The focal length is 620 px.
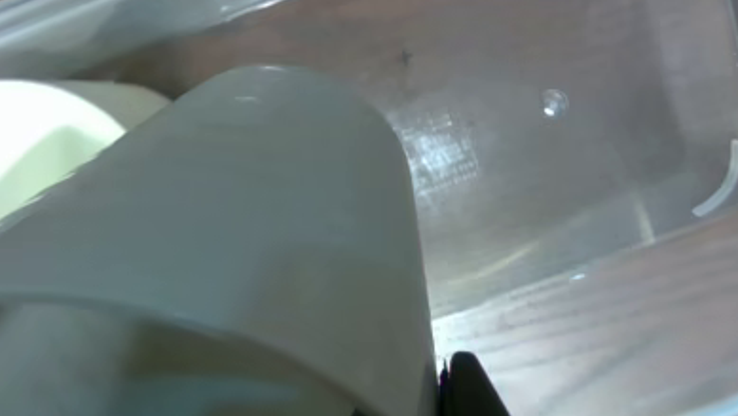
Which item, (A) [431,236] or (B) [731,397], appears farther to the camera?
(A) [431,236]

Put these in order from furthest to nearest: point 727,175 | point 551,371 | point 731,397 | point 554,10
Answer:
point 551,371 > point 727,175 > point 554,10 > point 731,397

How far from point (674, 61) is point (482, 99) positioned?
8.5 centimetres

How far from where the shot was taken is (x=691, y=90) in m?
0.254

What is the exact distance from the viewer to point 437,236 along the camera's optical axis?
0.272 m

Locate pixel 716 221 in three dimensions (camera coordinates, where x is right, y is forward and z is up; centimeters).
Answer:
(16.0, 27.2, -0.6)

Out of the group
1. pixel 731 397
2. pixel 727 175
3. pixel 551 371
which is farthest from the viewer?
pixel 551 371

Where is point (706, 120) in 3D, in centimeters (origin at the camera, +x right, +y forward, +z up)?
(14.9, 25.7, 3.8)

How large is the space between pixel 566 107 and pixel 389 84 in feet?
0.248

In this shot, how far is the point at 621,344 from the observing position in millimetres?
289

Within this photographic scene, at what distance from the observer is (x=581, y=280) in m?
0.279

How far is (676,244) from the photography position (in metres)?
0.275

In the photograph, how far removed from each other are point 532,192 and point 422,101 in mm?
63

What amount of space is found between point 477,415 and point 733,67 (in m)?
0.245

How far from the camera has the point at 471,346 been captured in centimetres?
28.8

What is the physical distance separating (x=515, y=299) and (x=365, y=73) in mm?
122

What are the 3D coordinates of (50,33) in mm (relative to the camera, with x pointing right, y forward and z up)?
(-82, 166, 45)

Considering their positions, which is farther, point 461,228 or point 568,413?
point 568,413

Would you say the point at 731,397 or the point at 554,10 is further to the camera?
the point at 554,10

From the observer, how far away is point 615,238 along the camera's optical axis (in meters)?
0.273

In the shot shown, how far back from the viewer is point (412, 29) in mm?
247

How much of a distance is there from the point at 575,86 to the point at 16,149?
0.202 m

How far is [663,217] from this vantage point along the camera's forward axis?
27.0 centimetres
